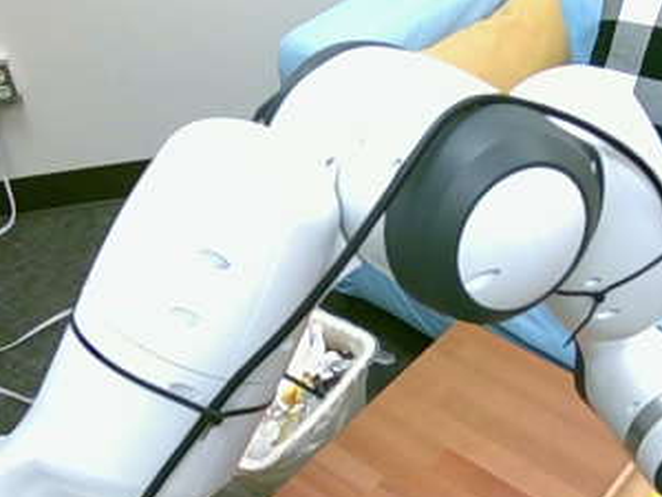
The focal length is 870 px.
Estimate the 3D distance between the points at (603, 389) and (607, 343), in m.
0.201
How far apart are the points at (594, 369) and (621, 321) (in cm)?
22.7
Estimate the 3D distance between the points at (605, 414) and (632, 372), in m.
0.045
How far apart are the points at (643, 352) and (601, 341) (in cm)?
20.1
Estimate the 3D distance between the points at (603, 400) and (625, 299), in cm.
25.3
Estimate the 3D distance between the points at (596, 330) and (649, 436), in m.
0.197
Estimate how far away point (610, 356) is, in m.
0.748
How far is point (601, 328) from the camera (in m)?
0.543
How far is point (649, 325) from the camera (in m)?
0.539
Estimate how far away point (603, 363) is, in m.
0.750
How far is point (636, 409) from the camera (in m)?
0.722
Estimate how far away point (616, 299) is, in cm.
51.8
